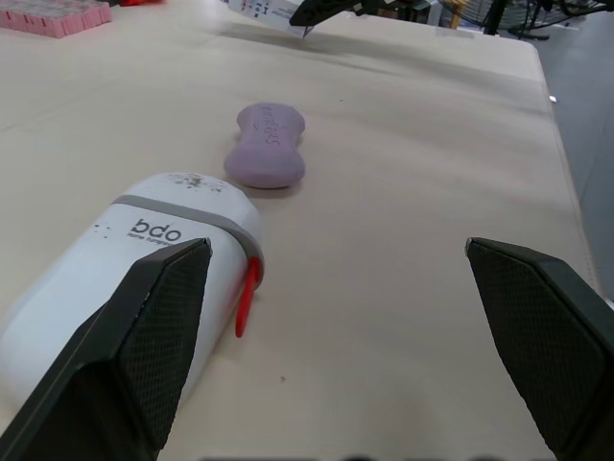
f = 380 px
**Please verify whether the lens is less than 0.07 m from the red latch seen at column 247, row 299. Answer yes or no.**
no

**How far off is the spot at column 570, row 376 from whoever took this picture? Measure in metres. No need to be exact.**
0.06

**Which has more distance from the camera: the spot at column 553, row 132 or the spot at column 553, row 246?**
spot at column 553, row 132

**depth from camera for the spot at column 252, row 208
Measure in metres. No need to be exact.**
0.17

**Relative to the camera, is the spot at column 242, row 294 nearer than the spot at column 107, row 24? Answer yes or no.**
yes

